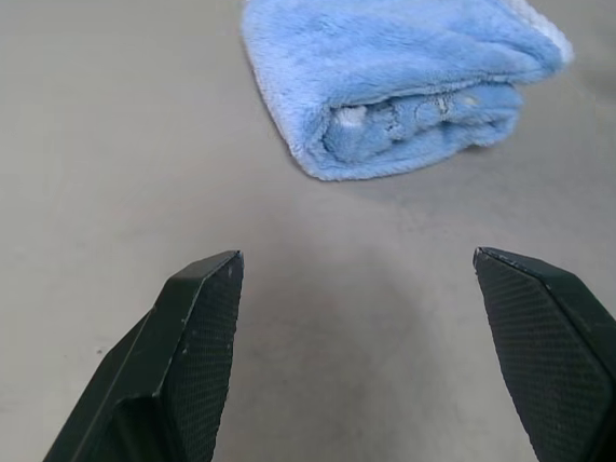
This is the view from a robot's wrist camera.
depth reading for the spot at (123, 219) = 7 in
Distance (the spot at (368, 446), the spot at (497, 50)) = 8 in
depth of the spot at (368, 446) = 6 in
